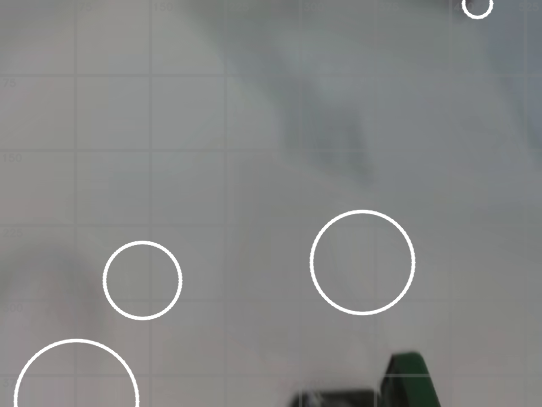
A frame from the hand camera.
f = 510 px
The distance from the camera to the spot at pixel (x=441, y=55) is 59.9 cm.
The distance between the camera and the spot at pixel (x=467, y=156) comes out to 52.7 cm.
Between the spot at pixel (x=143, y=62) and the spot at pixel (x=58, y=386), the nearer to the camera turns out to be the spot at pixel (x=58, y=386).
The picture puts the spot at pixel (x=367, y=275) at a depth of 41.1 cm.
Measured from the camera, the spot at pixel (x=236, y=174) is 42.1 cm away.
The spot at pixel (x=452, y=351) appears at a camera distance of 40.0 cm.
